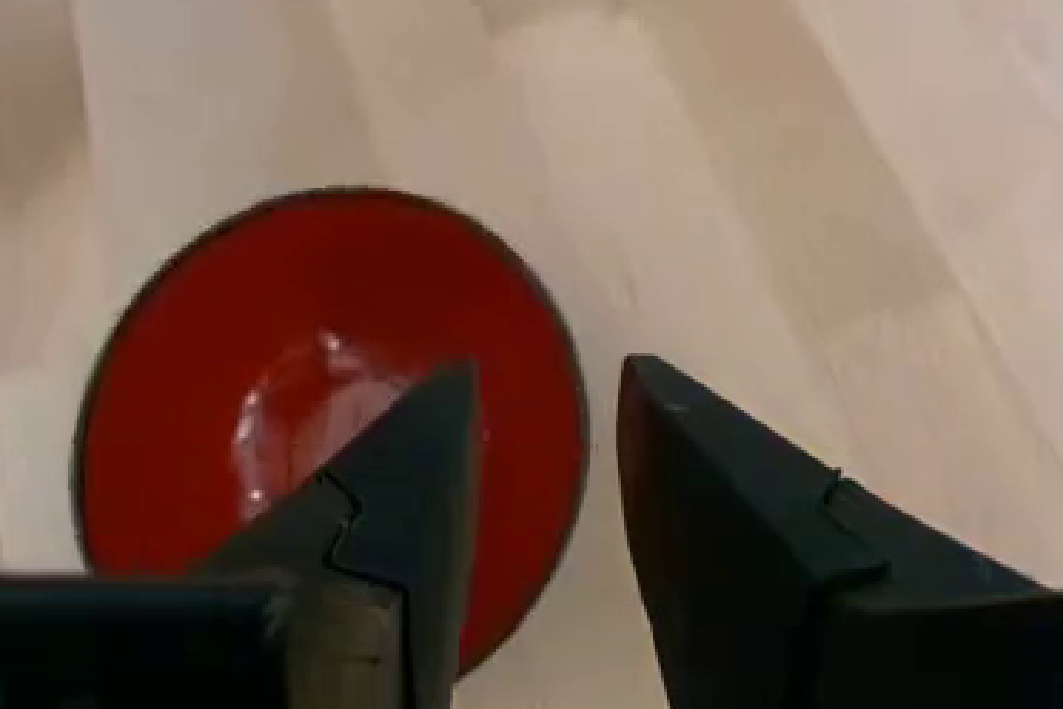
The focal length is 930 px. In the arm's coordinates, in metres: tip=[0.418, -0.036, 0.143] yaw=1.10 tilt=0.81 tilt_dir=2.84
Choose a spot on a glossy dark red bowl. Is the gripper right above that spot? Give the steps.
Glossy dark red bowl: at (349, 289)
Spot straight below the gripper: (595, 510)
Error right in the picture ≈ -0.056 m
Error up in the picture ≈ 0.055 m
Picture right, in the arm's axes = (cos(yaw), sin(yaw)) = (cos(1.10), sin(1.10)) = (0.454, 0.891)
Picture up, in the arm's axes = (-sin(yaw), cos(yaw)) = (-0.891, 0.454)
Move = error right × picture right + error up × picture up = -0.056 × (0.454, 0.891) + 0.055 × (-0.891, 0.454) = (-0.074, -0.025) m
Goal = tip + move = (0.418, -0.036) + (-0.074, -0.025) = (0.344, -0.061) m
Distance to move = √((-0.074)² + (-0.025)²) = 0.078 m
Lined up (within 0.02 m)? 0.078 ≥ 0.02, so no
